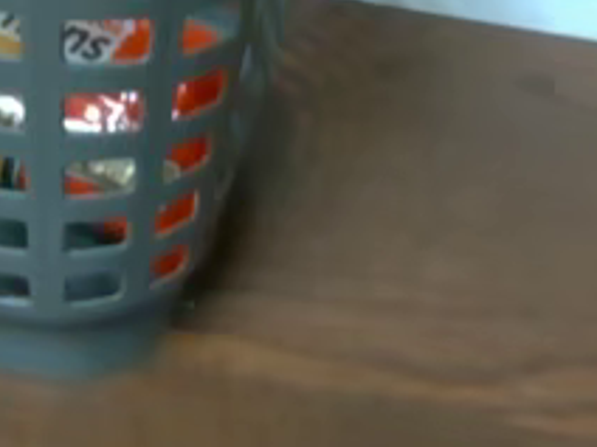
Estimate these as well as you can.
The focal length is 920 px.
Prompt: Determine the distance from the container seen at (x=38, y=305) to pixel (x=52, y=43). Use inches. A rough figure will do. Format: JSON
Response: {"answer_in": 4}

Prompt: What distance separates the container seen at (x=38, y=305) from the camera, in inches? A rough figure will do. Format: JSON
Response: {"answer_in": 11}

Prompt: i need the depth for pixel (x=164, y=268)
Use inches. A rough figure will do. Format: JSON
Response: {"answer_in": 12}

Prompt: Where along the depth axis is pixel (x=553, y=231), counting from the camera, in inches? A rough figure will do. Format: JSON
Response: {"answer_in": 17}

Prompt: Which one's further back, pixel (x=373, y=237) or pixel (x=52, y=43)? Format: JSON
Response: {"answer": "pixel (x=373, y=237)"}

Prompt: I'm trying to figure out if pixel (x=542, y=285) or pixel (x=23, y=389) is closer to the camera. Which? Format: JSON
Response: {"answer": "pixel (x=23, y=389)"}

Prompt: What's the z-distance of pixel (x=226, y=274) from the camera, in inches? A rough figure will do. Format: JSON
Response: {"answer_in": 15}

